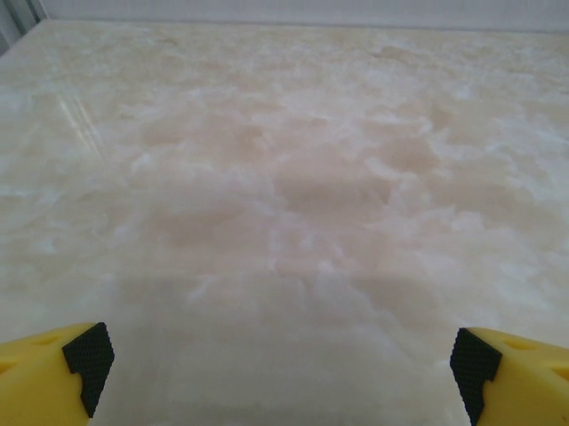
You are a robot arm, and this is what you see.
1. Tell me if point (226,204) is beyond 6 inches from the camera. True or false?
True.
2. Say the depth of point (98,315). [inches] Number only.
6.4
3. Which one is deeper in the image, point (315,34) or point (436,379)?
point (315,34)
